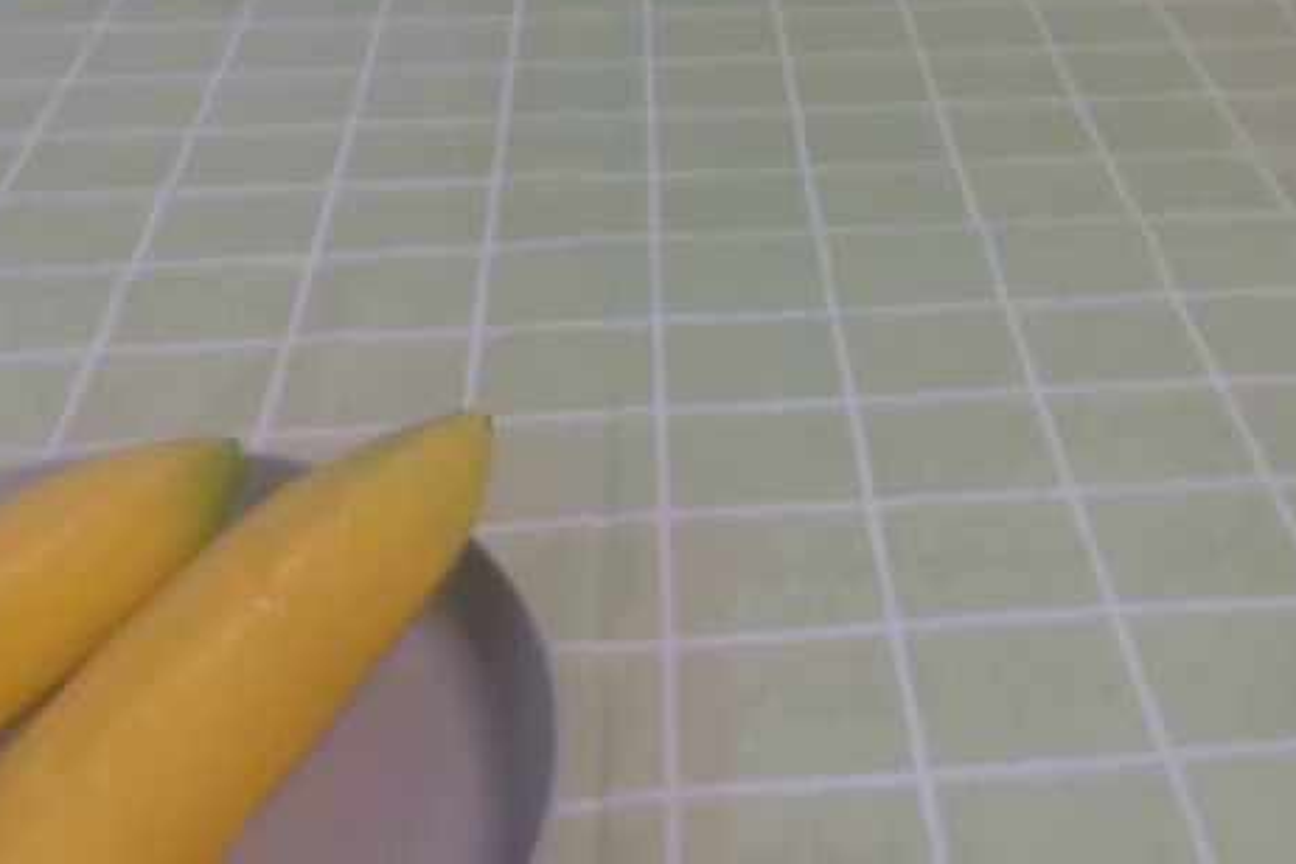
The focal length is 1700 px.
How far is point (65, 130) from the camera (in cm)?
54.4
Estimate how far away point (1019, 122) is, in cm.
56.8
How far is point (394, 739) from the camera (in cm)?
33.7
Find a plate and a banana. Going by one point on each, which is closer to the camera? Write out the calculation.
Plate: pixel (433, 772), depth ≈ 33.1 cm
Banana: pixel (152, 758), depth ≈ 28.1 cm
Compare the depths: 28.1 < 33.1
Closer to the camera: banana
